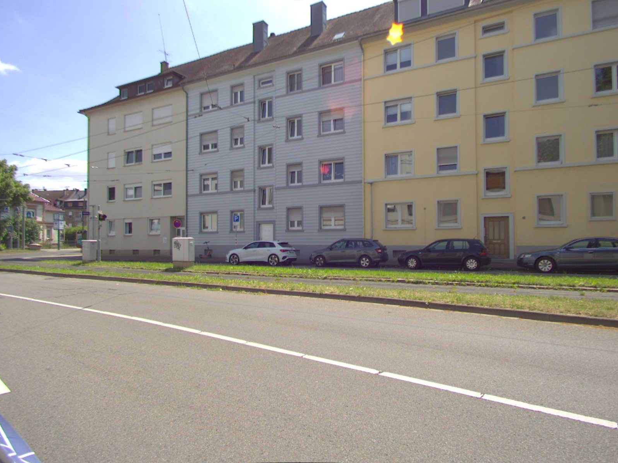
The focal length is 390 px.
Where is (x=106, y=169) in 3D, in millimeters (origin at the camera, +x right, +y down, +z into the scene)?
(-18567, -5563, 34828)

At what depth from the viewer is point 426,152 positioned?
2220 centimetres

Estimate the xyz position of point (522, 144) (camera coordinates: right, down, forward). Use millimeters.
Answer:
(10977, -4376, 20038)

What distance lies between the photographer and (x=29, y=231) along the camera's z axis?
64.7 meters

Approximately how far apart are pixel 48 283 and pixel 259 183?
15.4 m

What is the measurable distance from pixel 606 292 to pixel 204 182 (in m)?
26.1

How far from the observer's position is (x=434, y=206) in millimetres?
21924

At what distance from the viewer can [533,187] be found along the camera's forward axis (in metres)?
19.8

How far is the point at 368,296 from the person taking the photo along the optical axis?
8.90 metres

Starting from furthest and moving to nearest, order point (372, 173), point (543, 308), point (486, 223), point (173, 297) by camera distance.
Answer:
point (372, 173) > point (486, 223) > point (173, 297) > point (543, 308)

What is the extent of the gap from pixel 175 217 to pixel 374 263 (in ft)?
60.6

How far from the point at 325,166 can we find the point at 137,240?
59.8ft

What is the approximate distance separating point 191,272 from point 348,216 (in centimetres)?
1054

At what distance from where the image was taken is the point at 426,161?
72.8 ft

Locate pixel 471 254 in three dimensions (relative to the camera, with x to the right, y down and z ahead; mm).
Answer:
(7086, 954, 16953)

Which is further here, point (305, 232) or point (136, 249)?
point (136, 249)

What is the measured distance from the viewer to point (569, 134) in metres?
19.2

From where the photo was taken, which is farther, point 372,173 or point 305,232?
point 305,232

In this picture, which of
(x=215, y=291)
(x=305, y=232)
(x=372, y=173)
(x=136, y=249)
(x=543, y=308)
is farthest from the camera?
(x=136, y=249)

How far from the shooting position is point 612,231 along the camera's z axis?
722 inches

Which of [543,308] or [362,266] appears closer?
[543,308]

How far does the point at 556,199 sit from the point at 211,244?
22.0m

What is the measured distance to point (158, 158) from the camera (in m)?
33.2
